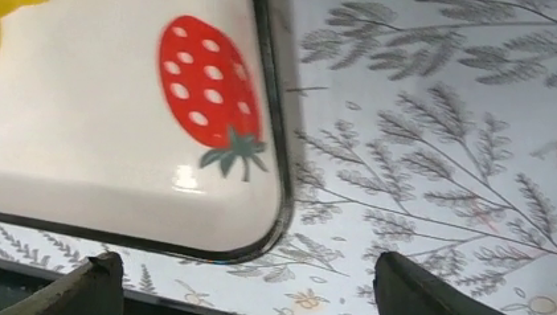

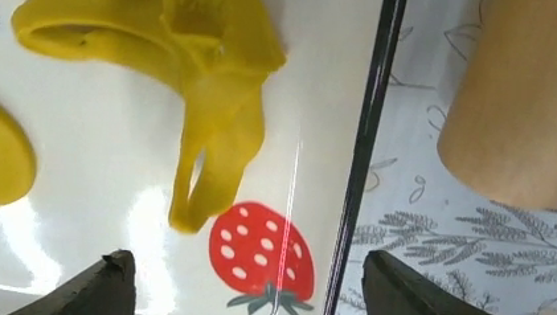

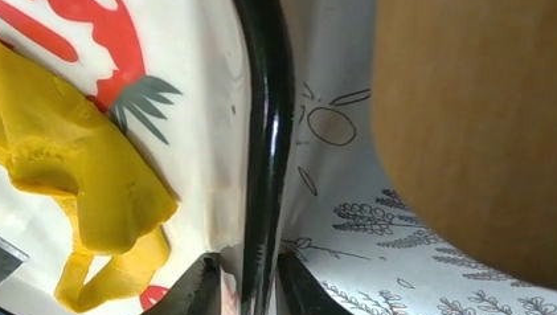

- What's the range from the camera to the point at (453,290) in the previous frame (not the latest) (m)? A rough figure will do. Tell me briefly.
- 0.23 m or so.
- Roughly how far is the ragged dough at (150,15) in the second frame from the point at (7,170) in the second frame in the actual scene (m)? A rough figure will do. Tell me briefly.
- Straight line: 0.09 m.
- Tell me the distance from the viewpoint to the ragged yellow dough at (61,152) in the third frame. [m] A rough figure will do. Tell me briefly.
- Estimated at 0.13 m.
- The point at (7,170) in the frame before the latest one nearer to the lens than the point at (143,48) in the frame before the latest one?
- nope
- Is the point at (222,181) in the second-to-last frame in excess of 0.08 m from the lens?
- yep
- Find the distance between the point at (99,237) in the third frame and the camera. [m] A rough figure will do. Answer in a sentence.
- It's about 0.13 m away.
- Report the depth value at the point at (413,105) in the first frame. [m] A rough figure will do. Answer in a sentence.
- The camera is 0.18 m from the point at (413,105) in the first frame.
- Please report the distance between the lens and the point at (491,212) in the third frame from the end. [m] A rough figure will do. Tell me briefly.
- Close to 0.20 m.
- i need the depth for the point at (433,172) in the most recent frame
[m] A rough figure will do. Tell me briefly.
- 0.05 m from the camera.
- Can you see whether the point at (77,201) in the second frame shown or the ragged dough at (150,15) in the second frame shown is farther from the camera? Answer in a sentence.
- I'd go with the point at (77,201) in the second frame shown.
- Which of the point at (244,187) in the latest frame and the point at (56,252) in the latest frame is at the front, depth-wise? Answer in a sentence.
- The point at (244,187) in the latest frame is nearer.
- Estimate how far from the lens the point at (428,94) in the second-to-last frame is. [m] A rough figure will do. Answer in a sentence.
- It's 0.18 m away.
